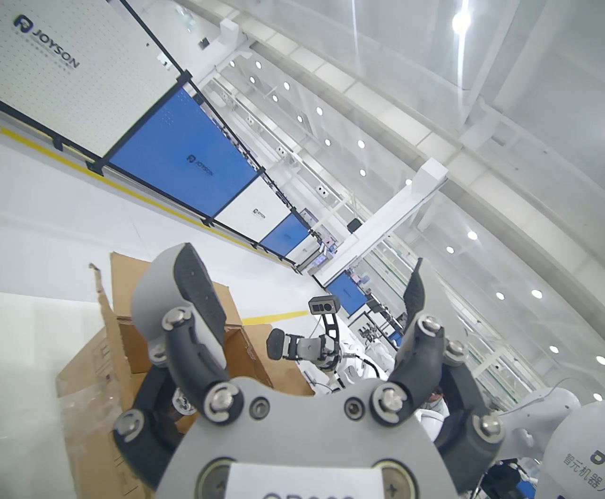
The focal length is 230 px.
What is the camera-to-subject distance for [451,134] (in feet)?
24.950

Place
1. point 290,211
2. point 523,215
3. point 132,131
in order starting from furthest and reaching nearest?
1. point 523,215
2. point 290,211
3. point 132,131

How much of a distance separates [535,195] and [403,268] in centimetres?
500.3

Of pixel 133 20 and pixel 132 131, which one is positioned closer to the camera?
pixel 133 20

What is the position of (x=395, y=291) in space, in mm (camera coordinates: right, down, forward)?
(3675, 1767, 9505)

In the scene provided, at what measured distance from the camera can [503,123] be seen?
6.587 meters

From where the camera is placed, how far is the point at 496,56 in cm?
543.9

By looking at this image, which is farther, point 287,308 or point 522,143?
point 522,143

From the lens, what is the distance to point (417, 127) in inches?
317.31

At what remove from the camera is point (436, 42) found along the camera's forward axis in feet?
20.420

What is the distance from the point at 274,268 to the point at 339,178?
699.7 cm

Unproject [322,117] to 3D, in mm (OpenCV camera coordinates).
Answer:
(633, -5945, 9977)

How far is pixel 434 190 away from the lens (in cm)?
784.5

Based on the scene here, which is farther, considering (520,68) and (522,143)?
(522,143)

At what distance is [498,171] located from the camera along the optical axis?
6.914m

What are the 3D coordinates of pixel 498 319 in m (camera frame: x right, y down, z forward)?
(7.945, 2.902, 9.034)

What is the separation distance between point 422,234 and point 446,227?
3.721 feet

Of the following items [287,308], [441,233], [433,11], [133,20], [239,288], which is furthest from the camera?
[441,233]

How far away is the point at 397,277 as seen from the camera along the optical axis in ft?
31.688

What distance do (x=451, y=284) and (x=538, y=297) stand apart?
2957 mm

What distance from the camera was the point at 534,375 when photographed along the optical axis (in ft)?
26.509

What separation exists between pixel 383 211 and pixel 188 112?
7.407 meters

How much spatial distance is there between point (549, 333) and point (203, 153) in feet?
40.447
